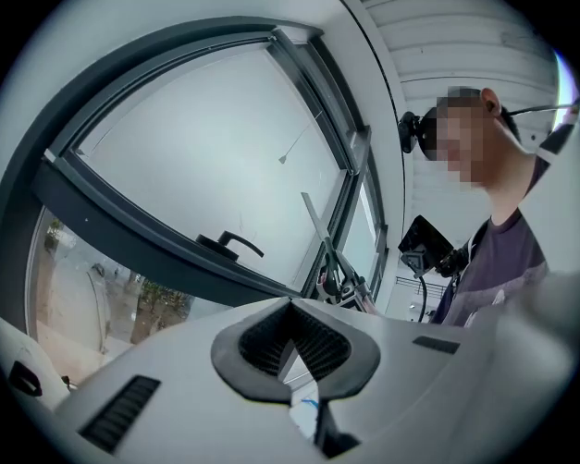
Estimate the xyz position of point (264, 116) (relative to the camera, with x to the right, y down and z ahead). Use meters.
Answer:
(-0.088, -0.395, 0.393)

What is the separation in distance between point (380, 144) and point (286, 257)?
1453 millimetres

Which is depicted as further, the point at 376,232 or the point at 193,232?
the point at 376,232

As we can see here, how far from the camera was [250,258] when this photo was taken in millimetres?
418

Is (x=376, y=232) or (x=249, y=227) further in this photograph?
(x=376, y=232)

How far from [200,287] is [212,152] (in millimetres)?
329

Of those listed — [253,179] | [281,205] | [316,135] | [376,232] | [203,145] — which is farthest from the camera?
[376,232]

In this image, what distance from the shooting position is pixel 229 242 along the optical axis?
1.183ft

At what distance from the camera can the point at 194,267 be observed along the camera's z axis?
251mm

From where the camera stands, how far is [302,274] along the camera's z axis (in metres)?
0.593

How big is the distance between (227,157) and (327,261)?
1.287ft

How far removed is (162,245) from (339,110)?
56.60 inches

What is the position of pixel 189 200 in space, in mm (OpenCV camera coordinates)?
(-233, -74, 278)

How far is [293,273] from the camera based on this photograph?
23.10 inches

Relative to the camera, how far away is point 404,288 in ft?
7.339

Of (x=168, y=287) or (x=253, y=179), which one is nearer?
(x=168, y=287)

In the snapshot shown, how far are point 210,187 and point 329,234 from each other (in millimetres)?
513

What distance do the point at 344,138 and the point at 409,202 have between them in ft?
5.439

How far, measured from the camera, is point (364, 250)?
4.601 ft

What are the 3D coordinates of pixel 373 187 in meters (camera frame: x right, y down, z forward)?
(1.040, -0.560, 1.550)

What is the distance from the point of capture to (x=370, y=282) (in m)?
1.779

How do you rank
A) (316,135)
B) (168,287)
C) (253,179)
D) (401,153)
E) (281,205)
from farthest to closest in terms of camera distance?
(401,153)
(316,135)
(281,205)
(253,179)
(168,287)

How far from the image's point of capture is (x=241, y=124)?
0.344 m
